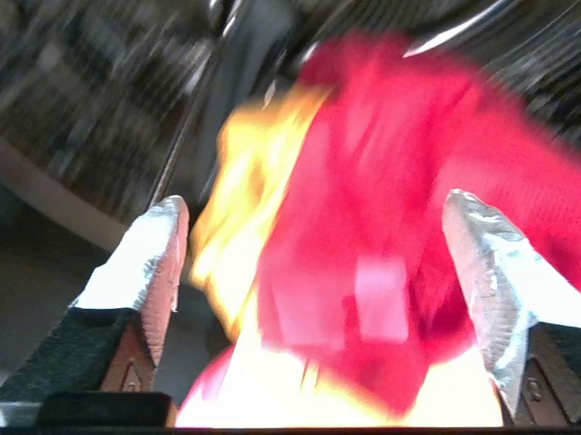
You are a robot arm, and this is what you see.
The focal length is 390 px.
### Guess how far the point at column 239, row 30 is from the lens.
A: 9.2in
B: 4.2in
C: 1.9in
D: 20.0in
D

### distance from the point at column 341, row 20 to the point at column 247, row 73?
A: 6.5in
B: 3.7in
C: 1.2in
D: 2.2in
A

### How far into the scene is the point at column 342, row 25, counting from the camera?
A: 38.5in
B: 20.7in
B

